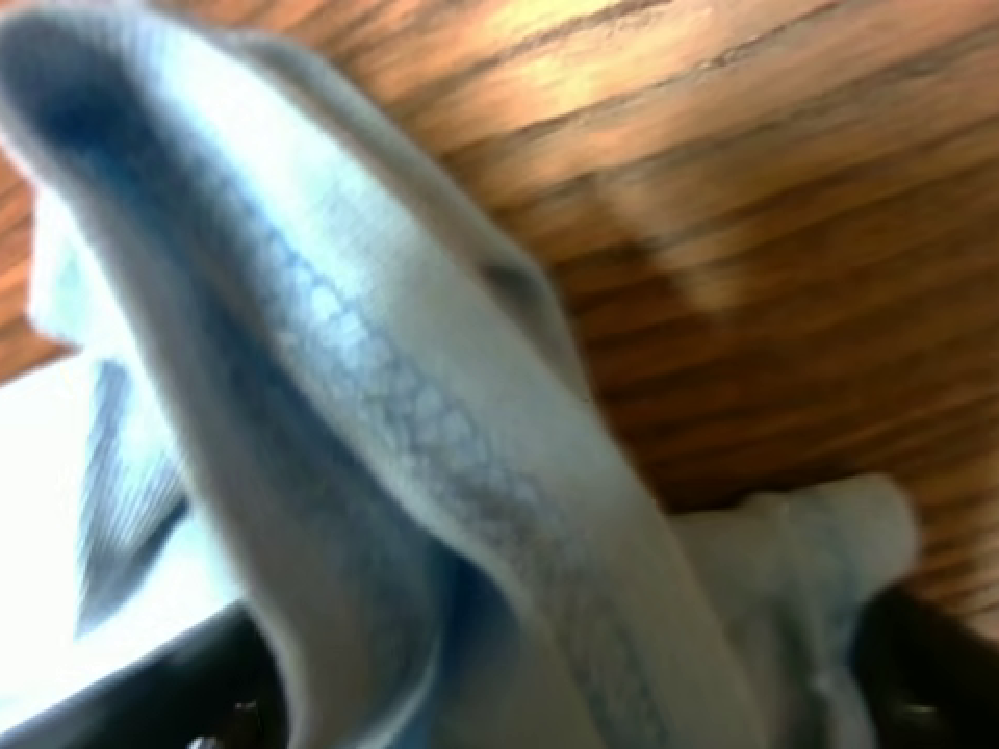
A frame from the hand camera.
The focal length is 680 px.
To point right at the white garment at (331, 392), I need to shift 0.03 m to the left and 0.04 m up.
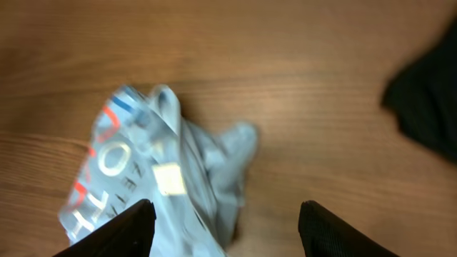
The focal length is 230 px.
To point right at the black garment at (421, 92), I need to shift 0.20 m to the right and 0.00 m up.
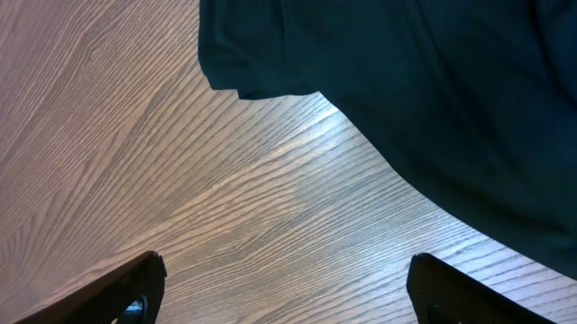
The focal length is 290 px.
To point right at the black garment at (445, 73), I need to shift 0.12 m to the right and 0.04 m up.
